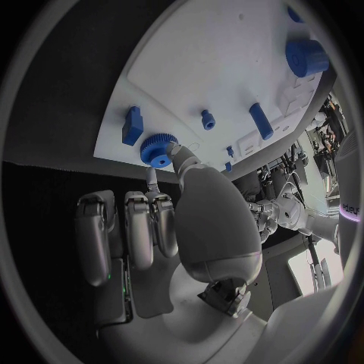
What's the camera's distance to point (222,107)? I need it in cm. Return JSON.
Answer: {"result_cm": 9.4}
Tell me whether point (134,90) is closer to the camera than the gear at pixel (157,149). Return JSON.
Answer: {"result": true}
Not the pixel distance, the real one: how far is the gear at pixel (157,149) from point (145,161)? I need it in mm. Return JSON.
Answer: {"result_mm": 28}
